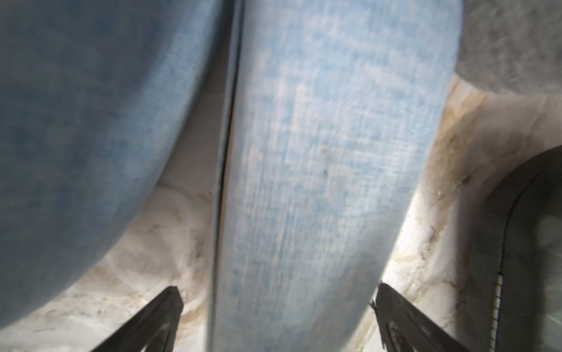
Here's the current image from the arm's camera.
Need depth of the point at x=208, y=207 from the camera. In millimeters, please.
89 millimetres.
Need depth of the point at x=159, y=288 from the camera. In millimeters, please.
101 millimetres.
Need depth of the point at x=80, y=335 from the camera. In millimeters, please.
109 millimetres.
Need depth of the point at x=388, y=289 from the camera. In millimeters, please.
84 millimetres.
